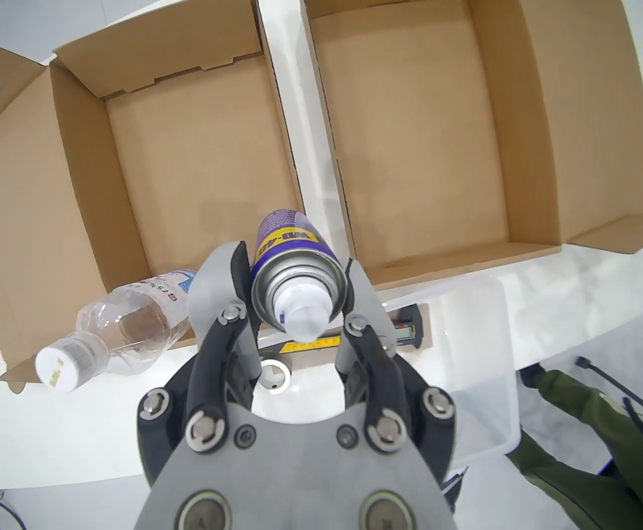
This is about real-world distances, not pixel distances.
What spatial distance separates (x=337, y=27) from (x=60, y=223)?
0.38 metres

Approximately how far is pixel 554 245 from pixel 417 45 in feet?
0.90

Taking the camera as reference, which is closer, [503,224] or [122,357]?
[122,357]

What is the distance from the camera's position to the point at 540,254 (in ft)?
0.76

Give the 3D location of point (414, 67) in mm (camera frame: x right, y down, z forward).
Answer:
(129, -235, 268)

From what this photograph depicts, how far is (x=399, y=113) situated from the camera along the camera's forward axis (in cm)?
27.6

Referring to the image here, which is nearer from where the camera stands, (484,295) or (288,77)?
(484,295)

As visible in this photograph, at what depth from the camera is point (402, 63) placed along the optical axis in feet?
0.88

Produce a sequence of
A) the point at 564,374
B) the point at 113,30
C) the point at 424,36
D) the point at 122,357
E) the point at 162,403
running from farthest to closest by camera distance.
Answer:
the point at 564,374, the point at 424,36, the point at 113,30, the point at 122,357, the point at 162,403

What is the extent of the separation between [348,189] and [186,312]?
0.22 m

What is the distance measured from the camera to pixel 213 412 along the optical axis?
0.06 metres

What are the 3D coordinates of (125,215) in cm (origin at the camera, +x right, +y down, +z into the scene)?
(-21.4, -6.3, 28.1)

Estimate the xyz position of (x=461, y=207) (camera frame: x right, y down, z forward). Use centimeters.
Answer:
(19.4, -7.4, 29.1)

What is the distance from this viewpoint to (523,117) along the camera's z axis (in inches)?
9.37

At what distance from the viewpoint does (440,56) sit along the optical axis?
10.48 inches

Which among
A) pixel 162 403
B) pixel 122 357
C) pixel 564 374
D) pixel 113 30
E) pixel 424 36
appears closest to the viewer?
pixel 162 403

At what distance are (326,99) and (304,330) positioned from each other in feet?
0.93

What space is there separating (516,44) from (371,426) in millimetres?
373

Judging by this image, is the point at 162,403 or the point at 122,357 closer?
the point at 162,403

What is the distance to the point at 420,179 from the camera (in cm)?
28.7

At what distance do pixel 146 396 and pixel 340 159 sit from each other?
0.939ft

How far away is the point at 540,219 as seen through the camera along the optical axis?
0.25 meters

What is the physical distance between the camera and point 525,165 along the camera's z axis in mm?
251
